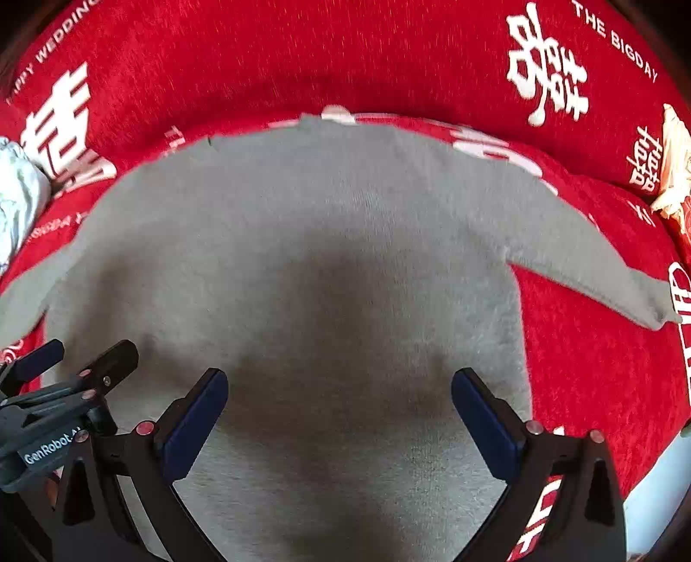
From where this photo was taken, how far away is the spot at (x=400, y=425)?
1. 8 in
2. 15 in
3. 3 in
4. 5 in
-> 4.
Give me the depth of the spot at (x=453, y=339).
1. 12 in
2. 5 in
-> 2.
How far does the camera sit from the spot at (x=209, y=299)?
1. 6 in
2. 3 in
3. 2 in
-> 1.
